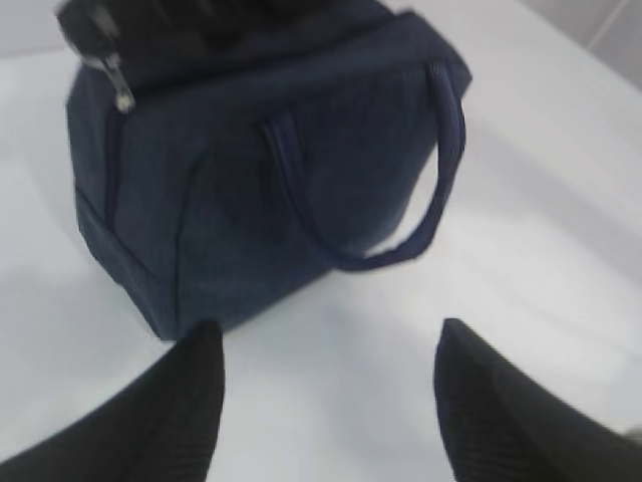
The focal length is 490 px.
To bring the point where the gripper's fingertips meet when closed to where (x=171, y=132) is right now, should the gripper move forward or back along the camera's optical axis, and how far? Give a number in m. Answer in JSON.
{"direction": "forward", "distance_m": 0.098}

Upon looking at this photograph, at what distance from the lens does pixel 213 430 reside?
0.357ft

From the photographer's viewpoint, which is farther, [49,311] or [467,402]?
[49,311]

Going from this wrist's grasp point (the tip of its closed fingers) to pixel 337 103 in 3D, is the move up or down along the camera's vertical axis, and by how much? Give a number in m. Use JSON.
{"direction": "up", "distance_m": 0.091}

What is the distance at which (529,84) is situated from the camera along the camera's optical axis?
616 mm

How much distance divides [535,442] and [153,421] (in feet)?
0.184

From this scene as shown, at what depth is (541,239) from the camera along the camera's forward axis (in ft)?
1.499

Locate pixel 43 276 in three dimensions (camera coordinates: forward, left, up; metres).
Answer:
(0.330, 0.184, -0.034)

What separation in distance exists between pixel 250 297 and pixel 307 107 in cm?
13.5

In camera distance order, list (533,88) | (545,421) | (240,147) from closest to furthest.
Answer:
(545,421), (240,147), (533,88)

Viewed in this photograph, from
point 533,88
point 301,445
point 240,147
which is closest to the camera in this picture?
point 240,147

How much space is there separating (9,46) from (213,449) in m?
0.475

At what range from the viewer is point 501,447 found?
0.080 metres

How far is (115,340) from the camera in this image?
0.315 m

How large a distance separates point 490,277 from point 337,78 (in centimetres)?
24.7

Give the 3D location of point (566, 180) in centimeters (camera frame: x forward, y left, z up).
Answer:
(51.7, -25.5, 4.6)

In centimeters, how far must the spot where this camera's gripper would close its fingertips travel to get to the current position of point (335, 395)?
22.1

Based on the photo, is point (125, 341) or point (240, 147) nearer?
point (240, 147)

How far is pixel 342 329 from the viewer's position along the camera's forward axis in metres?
0.356

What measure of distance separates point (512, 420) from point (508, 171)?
46.6 centimetres

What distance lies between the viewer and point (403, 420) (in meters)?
0.327

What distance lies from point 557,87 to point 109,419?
671mm

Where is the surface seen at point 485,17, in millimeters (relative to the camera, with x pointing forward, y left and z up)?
(699, -230, 291)

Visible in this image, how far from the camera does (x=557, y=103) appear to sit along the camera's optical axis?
60.3 centimetres

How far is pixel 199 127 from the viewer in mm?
218

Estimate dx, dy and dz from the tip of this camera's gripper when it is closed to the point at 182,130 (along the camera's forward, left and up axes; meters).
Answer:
(0.098, 0.064, 0.073)

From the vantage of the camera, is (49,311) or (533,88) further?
(533,88)
